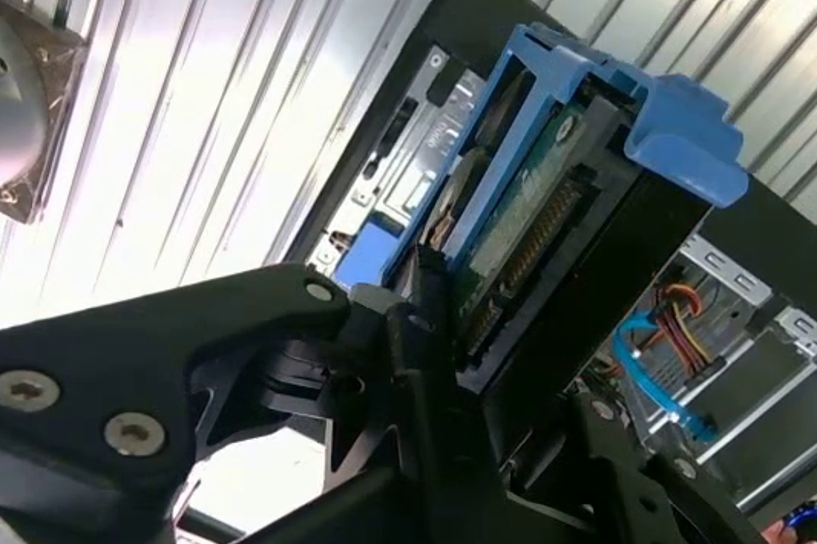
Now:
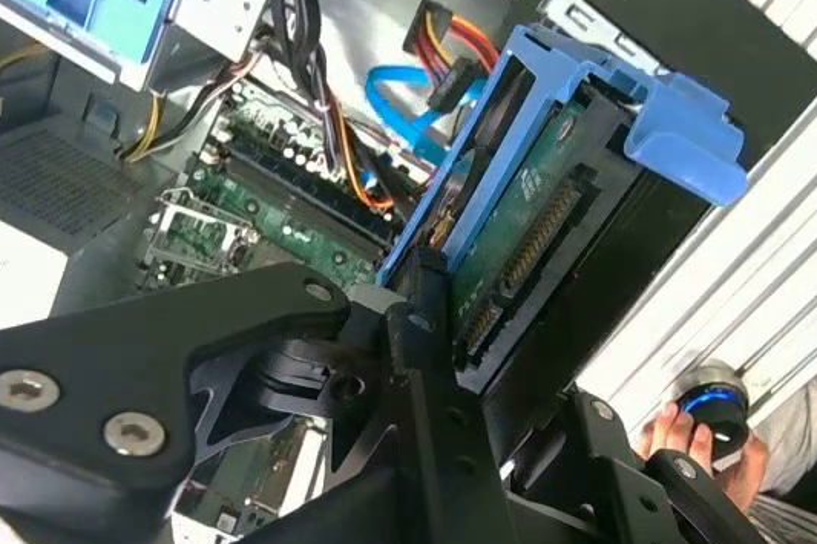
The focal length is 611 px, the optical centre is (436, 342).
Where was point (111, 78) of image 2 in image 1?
hidden
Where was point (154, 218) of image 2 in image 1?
hidden
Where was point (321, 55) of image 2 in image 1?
hidden
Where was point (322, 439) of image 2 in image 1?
hidden
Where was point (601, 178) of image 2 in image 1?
moved
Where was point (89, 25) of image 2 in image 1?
hidden
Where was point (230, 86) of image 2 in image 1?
hidden
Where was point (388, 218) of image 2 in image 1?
hidden
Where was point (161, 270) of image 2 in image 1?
hidden
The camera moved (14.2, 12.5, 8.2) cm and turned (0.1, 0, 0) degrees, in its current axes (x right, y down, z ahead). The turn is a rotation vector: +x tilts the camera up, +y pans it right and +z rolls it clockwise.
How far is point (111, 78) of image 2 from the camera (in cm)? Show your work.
Match in image 1: hidden, so can't triangulate
Depth by eye ≈ 26.9 cm
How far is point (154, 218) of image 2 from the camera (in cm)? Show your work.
Match in image 1: hidden, so can't triangulate
Depth by eye ≈ 43.4 cm
